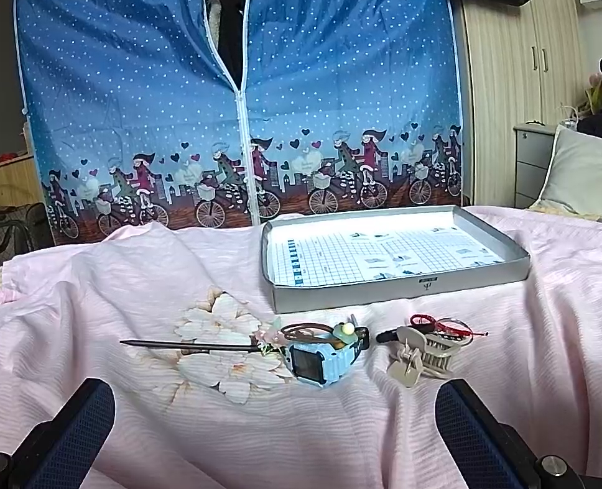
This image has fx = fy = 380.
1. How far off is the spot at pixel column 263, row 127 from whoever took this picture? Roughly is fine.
Around 115 centimetres.
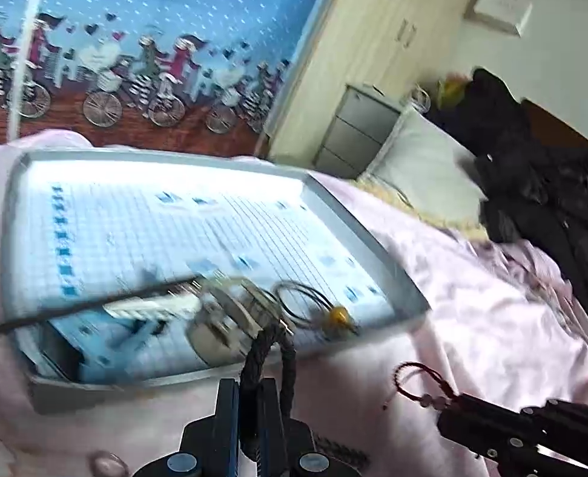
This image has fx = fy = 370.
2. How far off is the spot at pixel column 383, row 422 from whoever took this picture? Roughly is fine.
Around 25 centimetres.
